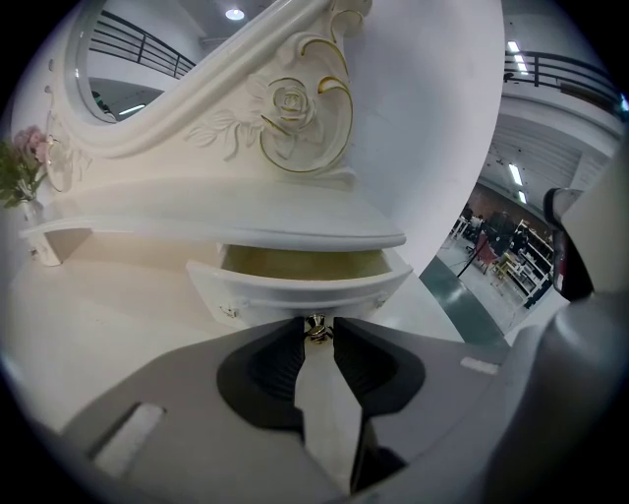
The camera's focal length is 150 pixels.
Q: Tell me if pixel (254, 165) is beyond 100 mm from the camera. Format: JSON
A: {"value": true}
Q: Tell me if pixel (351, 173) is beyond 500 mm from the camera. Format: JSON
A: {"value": false}
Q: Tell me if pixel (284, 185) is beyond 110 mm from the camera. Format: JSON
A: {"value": true}
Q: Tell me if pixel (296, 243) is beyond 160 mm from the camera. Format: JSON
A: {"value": false}
